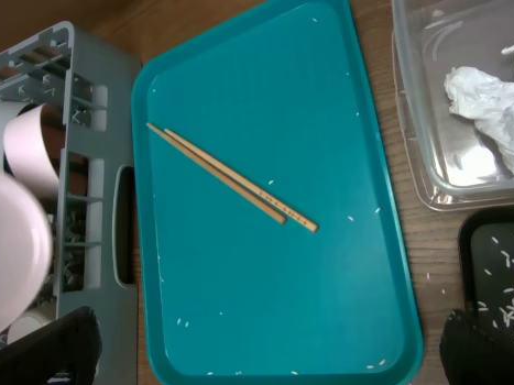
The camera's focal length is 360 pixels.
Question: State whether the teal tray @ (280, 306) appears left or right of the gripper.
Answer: right

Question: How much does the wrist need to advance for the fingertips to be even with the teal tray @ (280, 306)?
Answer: about 0.211m

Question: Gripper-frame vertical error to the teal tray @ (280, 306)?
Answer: down by 0.180m

